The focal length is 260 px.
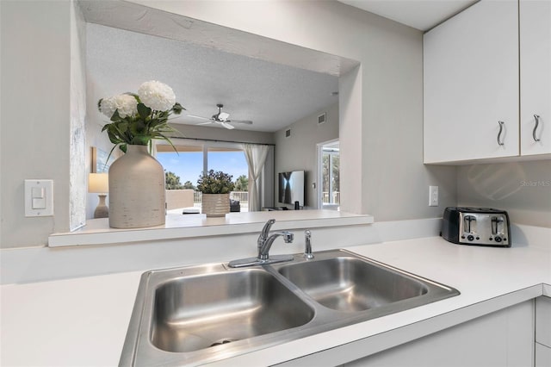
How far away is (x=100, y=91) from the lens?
12.2 ft

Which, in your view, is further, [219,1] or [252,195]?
[252,195]

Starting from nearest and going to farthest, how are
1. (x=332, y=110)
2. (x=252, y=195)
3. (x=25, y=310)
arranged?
(x=25, y=310)
(x=332, y=110)
(x=252, y=195)

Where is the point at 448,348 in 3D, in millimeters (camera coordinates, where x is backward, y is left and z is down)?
(-697, -471, 448)

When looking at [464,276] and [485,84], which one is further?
[485,84]

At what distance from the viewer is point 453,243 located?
4.73ft

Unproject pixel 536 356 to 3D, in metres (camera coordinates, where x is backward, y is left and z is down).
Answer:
(-0.86, -0.87, 0.58)

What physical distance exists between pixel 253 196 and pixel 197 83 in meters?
3.51

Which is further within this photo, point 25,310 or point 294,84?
point 294,84

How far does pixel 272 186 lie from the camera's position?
674cm

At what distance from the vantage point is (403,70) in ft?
5.02

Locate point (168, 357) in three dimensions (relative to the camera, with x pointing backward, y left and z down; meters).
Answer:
(-0.49, 0.20, 0.33)

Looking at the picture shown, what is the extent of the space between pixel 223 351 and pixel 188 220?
0.83 metres

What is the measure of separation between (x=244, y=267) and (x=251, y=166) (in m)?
5.56

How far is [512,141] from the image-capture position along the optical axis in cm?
115

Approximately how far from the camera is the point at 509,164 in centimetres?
146

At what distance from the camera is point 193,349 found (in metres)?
0.81

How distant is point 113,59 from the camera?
2.81m

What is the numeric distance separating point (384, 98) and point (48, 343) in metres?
1.66

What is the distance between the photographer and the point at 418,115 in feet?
5.18

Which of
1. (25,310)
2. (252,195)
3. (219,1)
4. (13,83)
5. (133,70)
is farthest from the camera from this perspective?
(252,195)

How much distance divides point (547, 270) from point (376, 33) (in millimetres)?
1357

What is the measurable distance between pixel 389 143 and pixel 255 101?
10.2 ft
